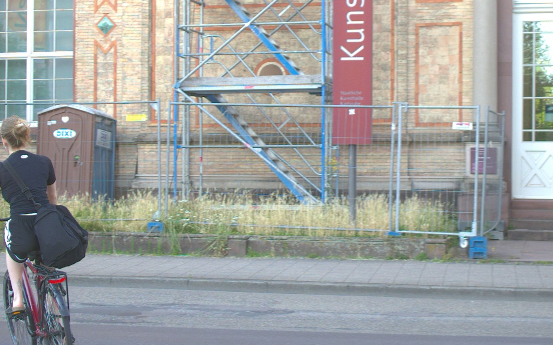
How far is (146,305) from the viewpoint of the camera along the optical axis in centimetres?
1362

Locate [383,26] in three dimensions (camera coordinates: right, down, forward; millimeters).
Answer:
(1615, -2192, 18576)

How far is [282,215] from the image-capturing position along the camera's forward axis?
1833 cm

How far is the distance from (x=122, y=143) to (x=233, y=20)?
322 cm

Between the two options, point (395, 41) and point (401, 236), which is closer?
point (401, 236)

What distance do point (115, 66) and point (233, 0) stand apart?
2.98m

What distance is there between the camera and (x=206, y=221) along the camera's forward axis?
18604 mm

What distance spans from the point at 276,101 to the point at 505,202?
14.9 ft

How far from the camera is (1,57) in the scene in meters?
25.1

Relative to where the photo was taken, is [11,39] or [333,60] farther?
[11,39]

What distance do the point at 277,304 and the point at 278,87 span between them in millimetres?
6994

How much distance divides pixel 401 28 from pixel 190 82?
4.02m

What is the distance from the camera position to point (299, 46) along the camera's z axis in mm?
22361

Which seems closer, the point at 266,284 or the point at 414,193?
the point at 266,284

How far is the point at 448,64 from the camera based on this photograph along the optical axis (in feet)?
71.3

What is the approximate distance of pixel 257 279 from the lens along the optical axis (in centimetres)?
1540

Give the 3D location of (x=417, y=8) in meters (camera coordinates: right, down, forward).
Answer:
(2.49, -2.89, 21.78)

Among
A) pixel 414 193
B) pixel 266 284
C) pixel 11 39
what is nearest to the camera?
pixel 266 284

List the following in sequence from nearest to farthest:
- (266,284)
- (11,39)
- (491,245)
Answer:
(266,284), (491,245), (11,39)

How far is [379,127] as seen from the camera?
18621 mm

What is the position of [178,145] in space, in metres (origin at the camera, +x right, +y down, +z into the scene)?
(-1.49, -0.41, 18.65)

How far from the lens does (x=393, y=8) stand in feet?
71.8

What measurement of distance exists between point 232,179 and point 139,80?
296 cm
